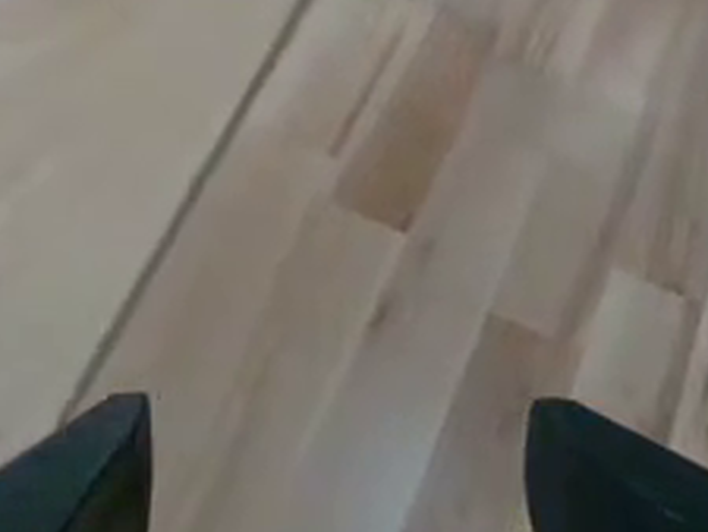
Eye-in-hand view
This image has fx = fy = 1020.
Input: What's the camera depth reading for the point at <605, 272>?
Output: approximately 0.470 meters
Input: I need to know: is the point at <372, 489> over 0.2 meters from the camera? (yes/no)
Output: yes
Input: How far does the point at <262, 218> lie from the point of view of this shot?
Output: approximately 0.449 meters
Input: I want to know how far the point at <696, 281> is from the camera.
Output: approximately 0.477 meters
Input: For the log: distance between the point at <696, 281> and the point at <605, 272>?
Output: approximately 0.043 meters
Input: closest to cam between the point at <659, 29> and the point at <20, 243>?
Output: the point at <20, 243>
